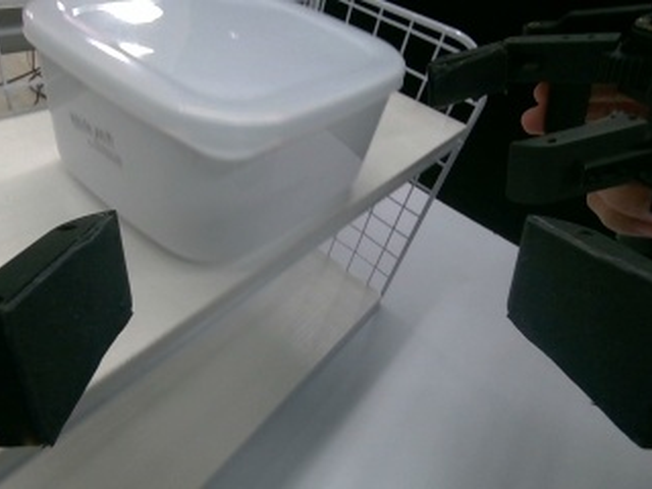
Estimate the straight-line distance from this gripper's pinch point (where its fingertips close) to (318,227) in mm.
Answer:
83

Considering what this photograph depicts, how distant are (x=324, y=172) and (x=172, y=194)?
68 millimetres

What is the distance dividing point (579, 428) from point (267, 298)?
0.297 metres

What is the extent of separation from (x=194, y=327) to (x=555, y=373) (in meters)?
0.410

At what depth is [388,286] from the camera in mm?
444

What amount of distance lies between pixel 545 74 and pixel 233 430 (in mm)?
286

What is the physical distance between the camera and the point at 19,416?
0.199 feet

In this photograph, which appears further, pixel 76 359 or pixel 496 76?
pixel 496 76

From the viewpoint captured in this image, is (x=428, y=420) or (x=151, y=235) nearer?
(x=151, y=235)

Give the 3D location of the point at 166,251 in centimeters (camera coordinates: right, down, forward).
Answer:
(-5.9, 0.3, 16.0)

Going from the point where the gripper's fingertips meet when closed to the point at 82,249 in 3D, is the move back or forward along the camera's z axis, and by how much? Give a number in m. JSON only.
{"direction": "back", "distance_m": 0.039}

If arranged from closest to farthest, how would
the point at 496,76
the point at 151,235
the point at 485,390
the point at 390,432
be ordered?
the point at 151,235 < the point at 496,76 < the point at 390,432 < the point at 485,390

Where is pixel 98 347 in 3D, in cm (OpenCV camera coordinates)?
(-4.2, 1.9, 7.9)

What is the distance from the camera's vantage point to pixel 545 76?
0.719 feet

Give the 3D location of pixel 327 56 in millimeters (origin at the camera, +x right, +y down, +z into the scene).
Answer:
(0, -78, 184)

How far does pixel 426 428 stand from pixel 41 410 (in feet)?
1.150

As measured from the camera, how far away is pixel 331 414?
0.353 metres

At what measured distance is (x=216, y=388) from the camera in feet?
1.071

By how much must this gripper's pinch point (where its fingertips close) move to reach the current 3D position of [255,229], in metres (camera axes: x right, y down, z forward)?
(-0.027, -0.008, 0.054)

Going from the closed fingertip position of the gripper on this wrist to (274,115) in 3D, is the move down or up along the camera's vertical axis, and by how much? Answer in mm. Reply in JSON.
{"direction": "up", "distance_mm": 41}

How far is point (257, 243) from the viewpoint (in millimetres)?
172

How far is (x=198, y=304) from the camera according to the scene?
0.147m

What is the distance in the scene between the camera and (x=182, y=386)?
320 millimetres

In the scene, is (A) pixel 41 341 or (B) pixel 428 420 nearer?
(A) pixel 41 341

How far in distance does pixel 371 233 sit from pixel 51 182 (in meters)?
0.392

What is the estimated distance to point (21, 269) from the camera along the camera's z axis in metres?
0.065

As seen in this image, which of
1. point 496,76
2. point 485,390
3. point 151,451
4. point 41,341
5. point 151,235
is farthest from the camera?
point 485,390
